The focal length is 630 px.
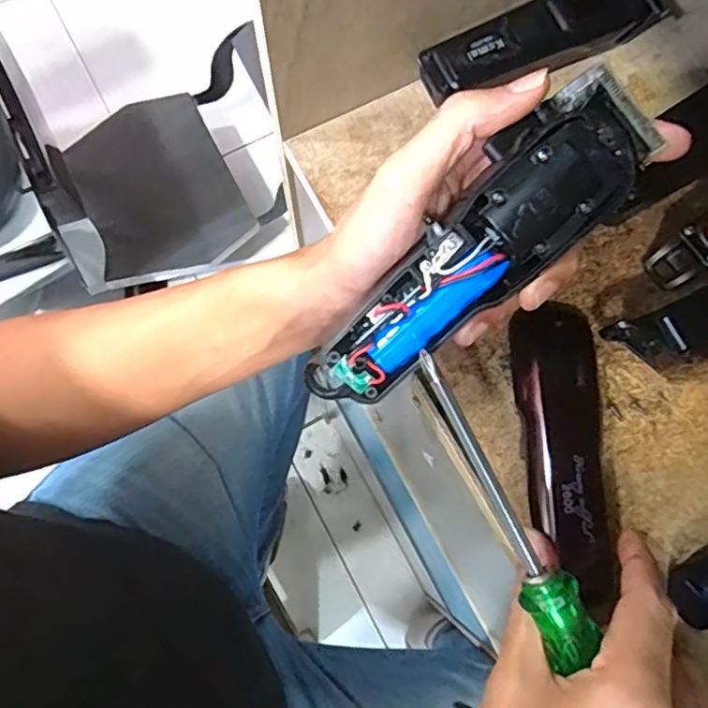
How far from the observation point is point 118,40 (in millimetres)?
1411

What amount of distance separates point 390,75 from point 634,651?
0.987 feet

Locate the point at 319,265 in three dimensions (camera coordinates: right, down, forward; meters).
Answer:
(-0.016, -0.040, 0.289)

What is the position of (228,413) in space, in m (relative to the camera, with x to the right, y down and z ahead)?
(-0.128, 0.061, 0.647)

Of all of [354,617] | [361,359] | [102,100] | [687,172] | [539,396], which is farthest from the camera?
[102,100]

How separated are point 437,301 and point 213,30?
1353 millimetres

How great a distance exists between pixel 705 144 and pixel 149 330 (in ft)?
1.03

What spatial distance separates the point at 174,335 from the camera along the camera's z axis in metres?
0.33

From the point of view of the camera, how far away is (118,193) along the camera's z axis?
112.9 cm

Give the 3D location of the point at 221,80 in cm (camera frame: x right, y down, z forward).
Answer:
(-25.0, -51.7, 119.5)

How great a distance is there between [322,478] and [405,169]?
0.97 meters

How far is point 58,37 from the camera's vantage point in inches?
56.04

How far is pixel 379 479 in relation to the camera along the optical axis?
1150mm

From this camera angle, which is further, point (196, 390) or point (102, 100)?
point (102, 100)

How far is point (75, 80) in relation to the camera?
139.9cm

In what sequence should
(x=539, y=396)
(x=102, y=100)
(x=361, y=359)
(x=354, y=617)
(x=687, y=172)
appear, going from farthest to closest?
(x=102, y=100) > (x=354, y=617) > (x=687, y=172) > (x=539, y=396) > (x=361, y=359)

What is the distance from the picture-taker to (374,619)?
1.10 m

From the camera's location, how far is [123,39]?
4.634ft

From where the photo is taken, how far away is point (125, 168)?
1.15 metres

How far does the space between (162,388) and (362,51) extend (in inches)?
8.14

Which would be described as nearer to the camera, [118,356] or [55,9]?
[118,356]

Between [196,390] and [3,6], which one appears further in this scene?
[3,6]

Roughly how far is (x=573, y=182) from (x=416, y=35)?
0.467 feet
